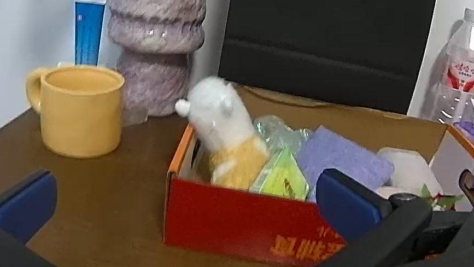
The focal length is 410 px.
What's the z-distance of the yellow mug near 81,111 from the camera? It's 41.7 centimeters away.
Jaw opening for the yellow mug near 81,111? About 9.5 centimeters, judging by the image.
